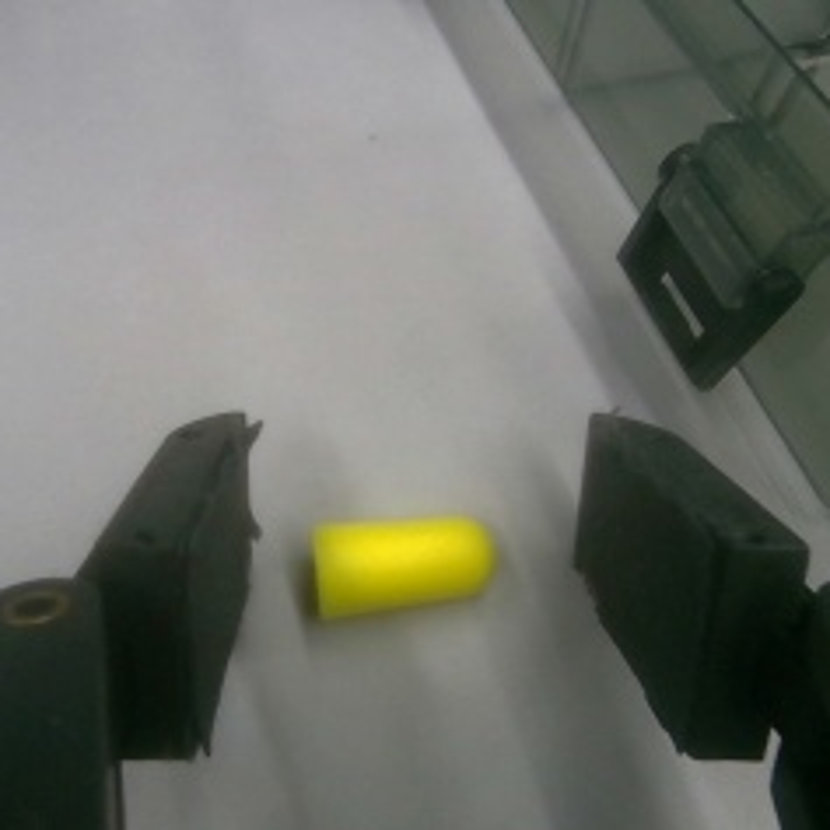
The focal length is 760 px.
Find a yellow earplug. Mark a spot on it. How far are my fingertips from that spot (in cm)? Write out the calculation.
Where the fingertips would meet: pixel (409, 465), depth ≈ 11.2 cm
Yellow earplug: pixel (415, 562), depth ≈ 9.9 cm
Forward = object depth − fingertip depth = 9.9 − 11.2 = -1.3 cm
Right of the fingertips ≈ 0.0 cm
Down from the fingertips ≈ 1.2 cm
Straight-line distance = √(forward² + right² + down²) = √((-1.3)² + 0.0² + 1.2²) = 1.8 cm
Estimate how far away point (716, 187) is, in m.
0.10
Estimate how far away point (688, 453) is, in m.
0.08
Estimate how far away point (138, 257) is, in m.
0.14
